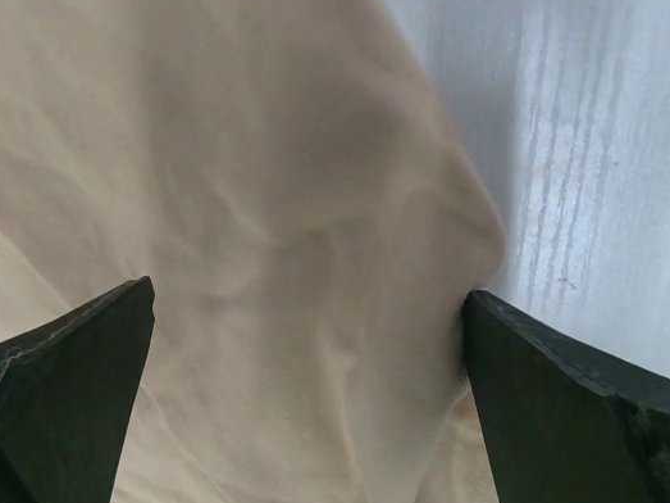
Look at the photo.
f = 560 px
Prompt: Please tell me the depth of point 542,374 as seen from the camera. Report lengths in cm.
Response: 10 centimeters.

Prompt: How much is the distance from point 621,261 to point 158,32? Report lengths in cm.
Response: Estimated: 14 centimeters.

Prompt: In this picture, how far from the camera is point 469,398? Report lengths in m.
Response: Somewhere near 0.17 meters.

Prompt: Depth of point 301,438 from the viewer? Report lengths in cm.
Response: Maybe 18 centimeters.

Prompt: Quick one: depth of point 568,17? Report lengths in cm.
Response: Around 14 centimeters.

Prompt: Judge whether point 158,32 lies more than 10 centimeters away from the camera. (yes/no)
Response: Yes.

